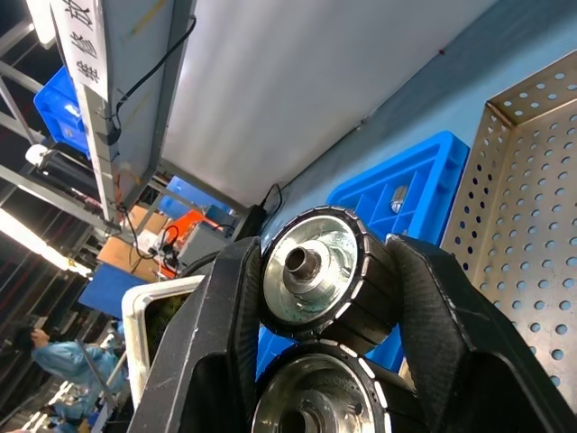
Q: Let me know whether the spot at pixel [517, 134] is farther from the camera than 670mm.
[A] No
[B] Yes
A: [A] No
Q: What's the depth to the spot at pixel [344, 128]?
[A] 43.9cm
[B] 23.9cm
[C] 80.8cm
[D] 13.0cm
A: [C] 80.8cm
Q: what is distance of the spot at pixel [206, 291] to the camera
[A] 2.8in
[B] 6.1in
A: [A] 2.8in
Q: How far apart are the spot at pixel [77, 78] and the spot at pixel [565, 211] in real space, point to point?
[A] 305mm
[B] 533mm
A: [B] 533mm
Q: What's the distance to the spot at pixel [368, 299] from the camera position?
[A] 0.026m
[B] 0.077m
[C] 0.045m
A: [B] 0.077m
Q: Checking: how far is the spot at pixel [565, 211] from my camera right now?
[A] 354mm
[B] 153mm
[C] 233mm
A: [C] 233mm
